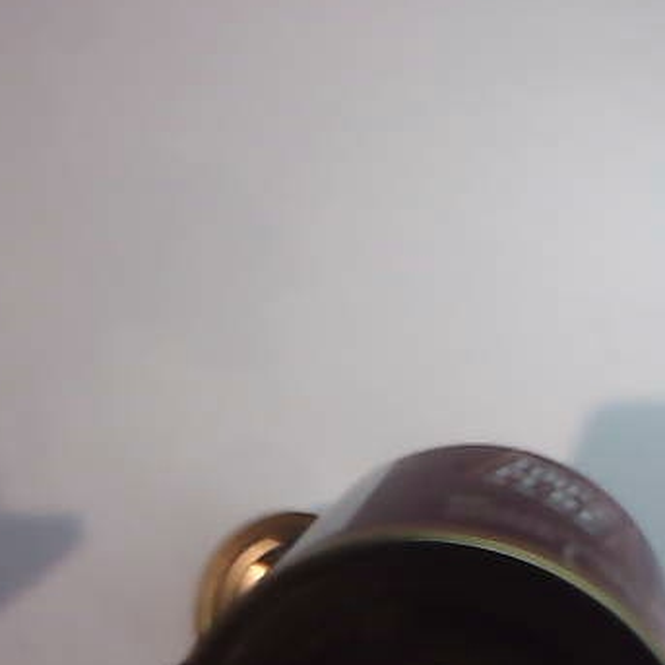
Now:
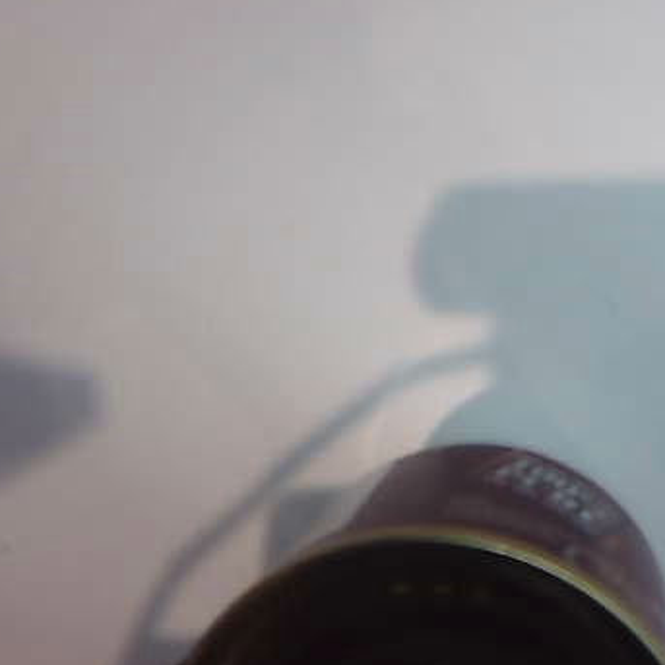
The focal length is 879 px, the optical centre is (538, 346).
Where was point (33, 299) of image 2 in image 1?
[43, 488]
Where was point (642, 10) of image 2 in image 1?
[374, 267]
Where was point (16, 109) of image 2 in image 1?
[29, 381]
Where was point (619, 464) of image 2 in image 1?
hidden
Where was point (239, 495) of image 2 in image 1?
[168, 581]
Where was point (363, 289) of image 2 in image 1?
[232, 447]
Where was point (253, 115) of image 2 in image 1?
[164, 360]
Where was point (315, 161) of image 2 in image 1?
[200, 380]
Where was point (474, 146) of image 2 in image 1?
[288, 355]
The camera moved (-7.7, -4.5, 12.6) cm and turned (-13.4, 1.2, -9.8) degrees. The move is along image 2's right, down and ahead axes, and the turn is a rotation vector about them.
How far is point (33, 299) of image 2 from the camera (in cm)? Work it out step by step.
In image 1: (43, 488)
Lens distortion: small
Corrected for the turn = (43, 488) rotated by (13.4, -1.2, 9.8) degrees = (18, 194)
Parallax in y = 194 − 299 = -105 px
Pixels from centre = 194 − 346 = -152 px
Depth = (focal length × move down − pixels from centre × move ahead) / parallax = (879 × (-4.5) − (-152) × 12.6) / (-105) = (-3955.5 − (-1915.2)) / (-105) = -2040.3 / (-105) = 19.4 cm
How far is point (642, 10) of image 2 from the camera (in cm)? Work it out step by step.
In image 1: (374, 267)
Lens distortion: small
Corrected for the turn = (374, 267) rotated by (13.4, -1.2, 9.8) degrees = (380, 21)
Parallax in x = 380 − 642 = -262 px
Pixels from centre = 380 − 538 = -158 px
Depth = (focal length × move right − pixels from centre × move ahead) / parallax = (879 × (-7.7) − (-158) × 12.6) / (-262) = (-6768.3 − (-1990.8)) / (-262) = -4777.5 / (-262) = 18.2 cm
